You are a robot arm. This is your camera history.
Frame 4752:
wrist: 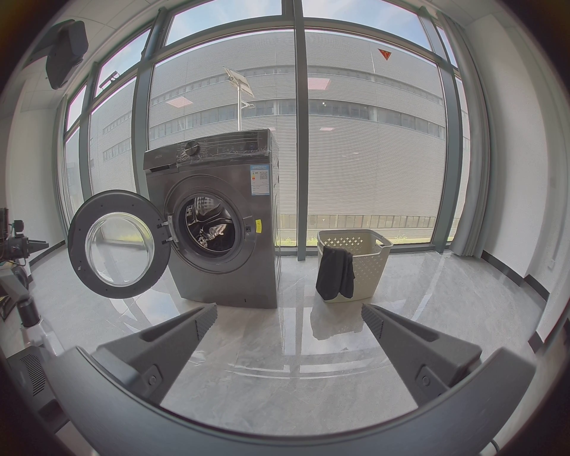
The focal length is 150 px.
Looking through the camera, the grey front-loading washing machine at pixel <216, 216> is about 69 cm away.
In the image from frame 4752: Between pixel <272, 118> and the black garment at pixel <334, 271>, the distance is 112 cm.
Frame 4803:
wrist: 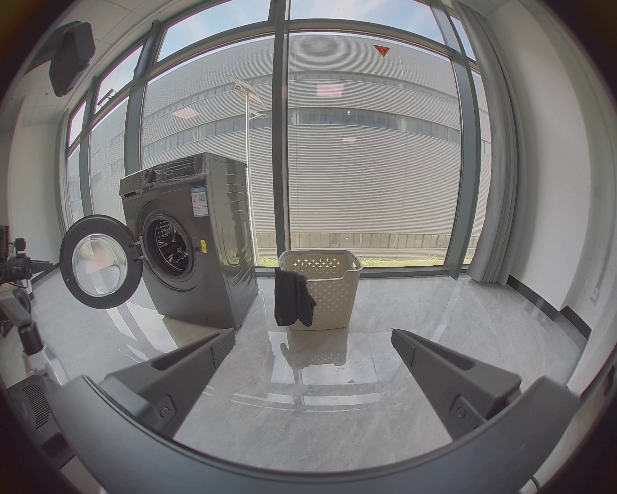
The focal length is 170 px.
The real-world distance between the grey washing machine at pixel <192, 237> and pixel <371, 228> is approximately 113 cm.
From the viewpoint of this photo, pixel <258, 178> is 110 cm away.
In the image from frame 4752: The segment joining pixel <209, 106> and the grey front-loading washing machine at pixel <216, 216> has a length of 105 cm.
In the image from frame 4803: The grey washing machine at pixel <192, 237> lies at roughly 60 cm from the camera.
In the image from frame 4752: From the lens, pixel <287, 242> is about 129 cm away.
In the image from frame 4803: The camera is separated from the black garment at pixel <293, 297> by 67 cm.
